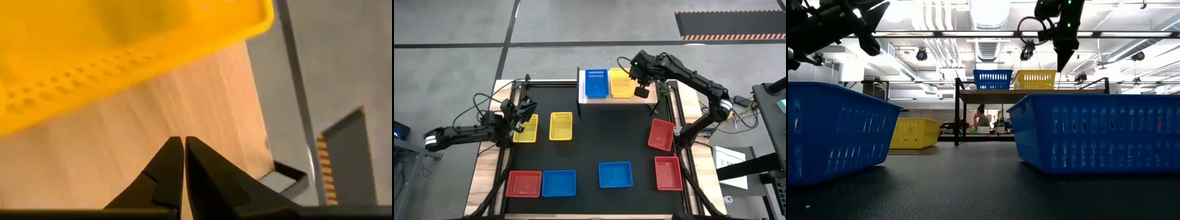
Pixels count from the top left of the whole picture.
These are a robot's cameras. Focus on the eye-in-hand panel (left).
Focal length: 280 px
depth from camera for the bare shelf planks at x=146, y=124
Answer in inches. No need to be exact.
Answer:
approximately 7 in
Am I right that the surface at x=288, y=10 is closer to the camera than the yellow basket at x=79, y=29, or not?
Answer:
no
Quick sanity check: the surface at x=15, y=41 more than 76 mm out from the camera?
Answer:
yes
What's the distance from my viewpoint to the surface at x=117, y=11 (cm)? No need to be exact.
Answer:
approximately 17 cm
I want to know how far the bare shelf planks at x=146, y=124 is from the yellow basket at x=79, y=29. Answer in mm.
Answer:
approximately 73 mm
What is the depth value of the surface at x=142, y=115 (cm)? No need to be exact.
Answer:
approximately 18 cm
